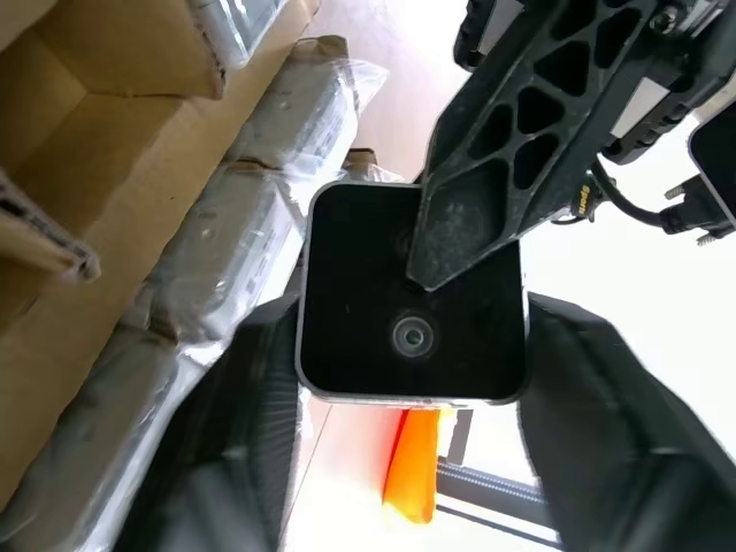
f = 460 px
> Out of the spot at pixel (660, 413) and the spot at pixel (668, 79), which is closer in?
spot at pixel (660, 413)
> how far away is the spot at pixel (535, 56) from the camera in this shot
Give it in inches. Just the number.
3.0
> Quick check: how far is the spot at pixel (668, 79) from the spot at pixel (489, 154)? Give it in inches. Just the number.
2.0
